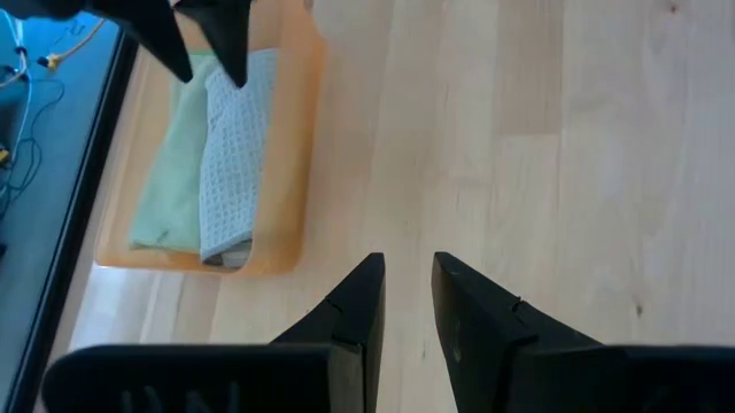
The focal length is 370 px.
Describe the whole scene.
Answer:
A black gripper is held over a light wooden surface, with an orange bin holding folded cloths at the upper left. Another dark gripper reaches in above the bin. Some thin cables lie on a bluish-grey area beyond the edge of the surface.
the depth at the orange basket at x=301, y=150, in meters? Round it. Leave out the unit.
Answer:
0.33
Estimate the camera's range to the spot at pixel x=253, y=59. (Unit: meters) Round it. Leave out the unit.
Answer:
0.35
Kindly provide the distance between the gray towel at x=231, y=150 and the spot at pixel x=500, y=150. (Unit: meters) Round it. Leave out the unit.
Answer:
0.22
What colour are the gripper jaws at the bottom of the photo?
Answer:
The gripper jaws are black.
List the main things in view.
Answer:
Black grippers, orange bin, folded cloths, wooden surface, cables
